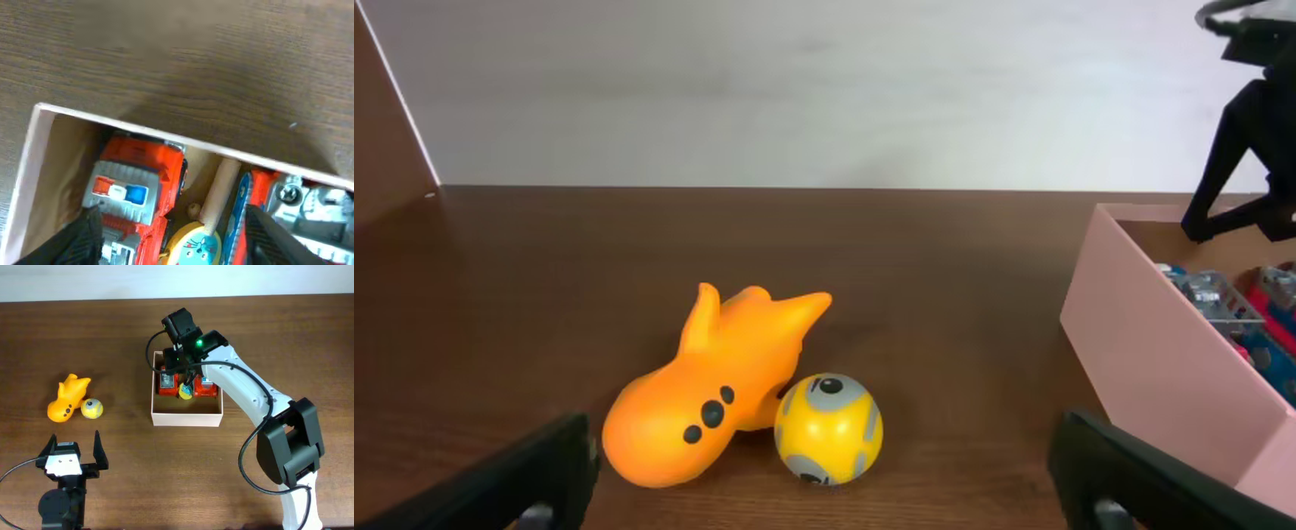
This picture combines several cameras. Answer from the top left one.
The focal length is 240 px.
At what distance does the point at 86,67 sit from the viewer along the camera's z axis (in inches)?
8.14

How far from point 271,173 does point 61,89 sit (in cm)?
18.3

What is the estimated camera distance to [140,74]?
7.99 inches

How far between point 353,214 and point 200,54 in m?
0.148

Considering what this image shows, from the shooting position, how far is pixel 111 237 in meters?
0.122

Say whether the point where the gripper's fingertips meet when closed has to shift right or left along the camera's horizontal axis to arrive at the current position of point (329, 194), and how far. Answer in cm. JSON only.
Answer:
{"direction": "right", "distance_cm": 8.4}

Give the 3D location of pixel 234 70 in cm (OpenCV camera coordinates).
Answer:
(4.6, -5.1, 19.7)

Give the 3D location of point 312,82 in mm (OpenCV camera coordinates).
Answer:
(106, -39, 192)

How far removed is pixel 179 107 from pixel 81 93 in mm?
87

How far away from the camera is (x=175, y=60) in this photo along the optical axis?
0.201 metres

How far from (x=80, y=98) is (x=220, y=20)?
0.447 ft

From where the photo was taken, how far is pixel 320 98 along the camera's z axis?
7.51 inches

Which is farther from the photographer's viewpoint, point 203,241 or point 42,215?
point 203,241

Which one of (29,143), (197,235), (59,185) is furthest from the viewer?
(197,235)

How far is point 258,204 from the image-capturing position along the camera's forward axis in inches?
6.07

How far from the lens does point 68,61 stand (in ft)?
0.683

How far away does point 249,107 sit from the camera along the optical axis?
195 millimetres

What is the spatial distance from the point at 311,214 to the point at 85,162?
0.137 meters

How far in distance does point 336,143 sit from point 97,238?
18.6cm

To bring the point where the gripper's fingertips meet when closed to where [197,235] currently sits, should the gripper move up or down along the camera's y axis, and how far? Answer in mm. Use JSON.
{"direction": "down", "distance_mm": 39}

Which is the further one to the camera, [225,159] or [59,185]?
[225,159]

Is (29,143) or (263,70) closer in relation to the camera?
(29,143)

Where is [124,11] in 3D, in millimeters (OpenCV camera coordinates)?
(-45, -106, 205)

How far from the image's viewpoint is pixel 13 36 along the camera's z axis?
213mm

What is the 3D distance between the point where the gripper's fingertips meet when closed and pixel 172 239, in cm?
8.3

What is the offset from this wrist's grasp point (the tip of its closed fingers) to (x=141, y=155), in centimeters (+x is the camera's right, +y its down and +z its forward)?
(-1.8, -2.0, 5.6)

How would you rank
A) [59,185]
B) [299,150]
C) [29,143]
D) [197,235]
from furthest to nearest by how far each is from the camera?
[299,150] > [197,235] > [59,185] > [29,143]
